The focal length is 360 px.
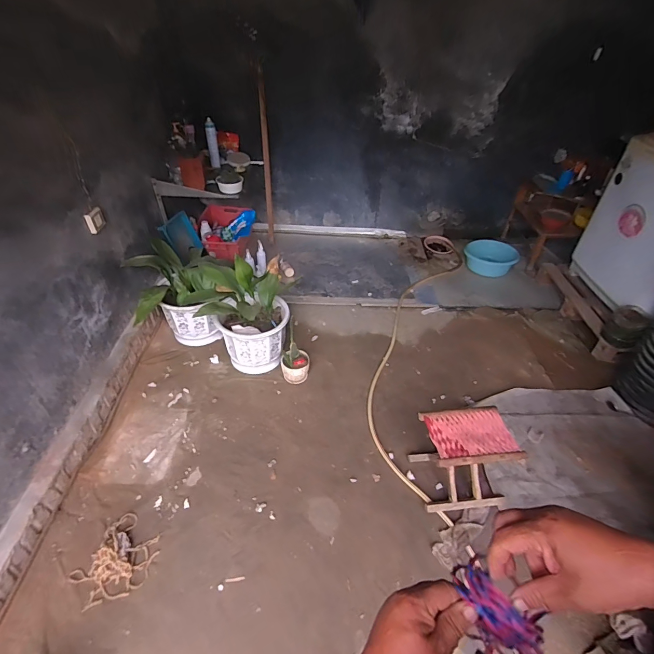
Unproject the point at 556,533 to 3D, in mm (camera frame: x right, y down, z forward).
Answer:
(208, 187, 329)

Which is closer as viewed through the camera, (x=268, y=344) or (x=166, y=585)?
(x=166, y=585)

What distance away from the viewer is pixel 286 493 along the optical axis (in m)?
1.447

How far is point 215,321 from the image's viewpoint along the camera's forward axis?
1.758 meters

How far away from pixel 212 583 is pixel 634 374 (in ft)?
6.185

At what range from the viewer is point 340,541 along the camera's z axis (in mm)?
1302

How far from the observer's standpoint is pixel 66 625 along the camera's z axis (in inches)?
44.44

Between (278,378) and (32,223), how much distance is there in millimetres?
1148

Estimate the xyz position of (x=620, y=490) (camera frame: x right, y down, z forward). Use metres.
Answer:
(1.119, 0.624, 1.385)

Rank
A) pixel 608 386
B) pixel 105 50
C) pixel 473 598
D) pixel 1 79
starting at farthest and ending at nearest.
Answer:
pixel 608 386, pixel 105 50, pixel 1 79, pixel 473 598

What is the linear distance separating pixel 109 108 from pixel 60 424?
1.371 metres

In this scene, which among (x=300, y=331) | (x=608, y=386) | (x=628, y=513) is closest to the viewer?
(x=628, y=513)

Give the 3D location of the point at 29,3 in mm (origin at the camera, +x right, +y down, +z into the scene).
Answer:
(-946, -1028, 1154)

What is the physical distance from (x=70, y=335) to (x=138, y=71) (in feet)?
4.890

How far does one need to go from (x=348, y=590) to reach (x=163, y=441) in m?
0.968

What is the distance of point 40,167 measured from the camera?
4.129 feet

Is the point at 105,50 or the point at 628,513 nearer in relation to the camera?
the point at 628,513

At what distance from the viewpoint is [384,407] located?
5.712 feet

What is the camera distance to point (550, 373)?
1.877m

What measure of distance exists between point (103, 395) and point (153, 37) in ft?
6.170

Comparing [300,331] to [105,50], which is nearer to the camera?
[105,50]

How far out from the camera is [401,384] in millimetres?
1880

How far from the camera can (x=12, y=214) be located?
1151 millimetres
